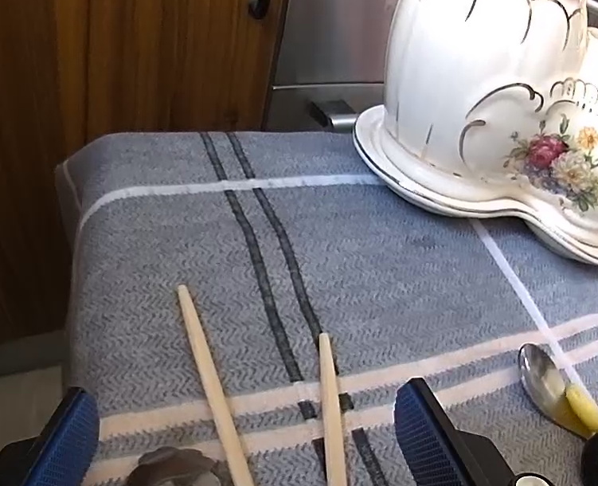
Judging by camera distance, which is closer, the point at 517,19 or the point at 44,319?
the point at 517,19

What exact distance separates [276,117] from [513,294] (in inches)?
14.50

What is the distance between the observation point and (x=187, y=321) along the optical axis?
17.4cm

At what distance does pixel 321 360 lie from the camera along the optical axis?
0.575 feet

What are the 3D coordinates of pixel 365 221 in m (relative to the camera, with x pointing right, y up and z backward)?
(0.033, 0.010, -0.240)

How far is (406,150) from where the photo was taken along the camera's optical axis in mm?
237

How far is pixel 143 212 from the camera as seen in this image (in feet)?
0.701

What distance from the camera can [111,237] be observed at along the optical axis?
201mm

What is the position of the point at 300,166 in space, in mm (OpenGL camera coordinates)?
(1, 41, -261)

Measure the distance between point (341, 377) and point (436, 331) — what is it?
0.169 ft

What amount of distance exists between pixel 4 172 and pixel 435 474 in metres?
0.460

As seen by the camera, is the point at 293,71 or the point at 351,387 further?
the point at 293,71

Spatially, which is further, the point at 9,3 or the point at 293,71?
the point at 293,71

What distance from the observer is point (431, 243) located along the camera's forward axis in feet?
0.780

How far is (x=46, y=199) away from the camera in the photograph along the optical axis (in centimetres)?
45.6

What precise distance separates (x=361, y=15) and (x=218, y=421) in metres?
0.462

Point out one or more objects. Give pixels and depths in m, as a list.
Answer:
- cloth [408, 299]: 0.210 m
- flower-headed utensil [173, 482]: 0.125 m
- chopsticks [236, 461]: 0.140 m
- ceramic holder [512, 76]: 0.182 m

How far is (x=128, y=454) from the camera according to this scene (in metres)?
0.136
